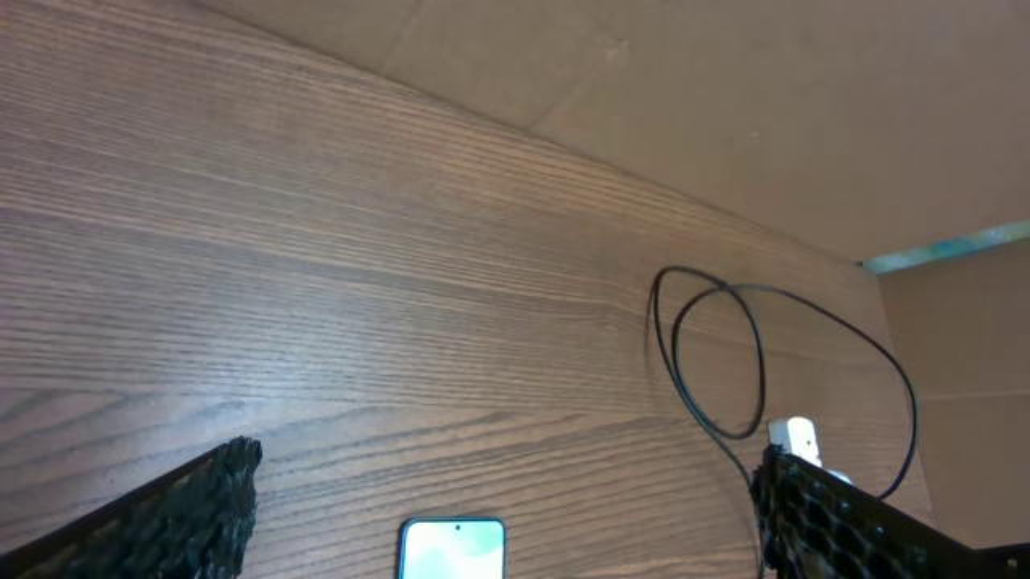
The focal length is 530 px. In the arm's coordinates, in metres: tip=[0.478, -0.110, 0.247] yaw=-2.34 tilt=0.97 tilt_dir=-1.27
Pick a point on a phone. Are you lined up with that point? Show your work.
Phone: pixel (453, 547)
Where the gripper would land if it went straight down: (251, 475)
Offset right in the image ≈ 0.125 m
Offset up in the image ≈ -0.042 m
Image right, in the arm's axes = (cos(yaw), sin(yaw)) = (cos(-2.34), sin(-2.34)) = (-0.696, -0.718)
Image up, in the arm's axes = (-sin(yaw), cos(yaw)) = (0.718, -0.696)
Move = offset right · image right + offset up · image up = 0.125 · (-0.696, -0.718) + (-0.042) · (0.718, -0.696) = (-0.117, -0.061) m
New position = tip + move = (0.478, -0.110) + (-0.117, -0.061) = (0.361, -0.171) m
Length of the move = √((-0.117)² + (-0.061)²) = 0.132 m
Lined up (within 0.02 m)? 0.132 ≥ 0.02, so no
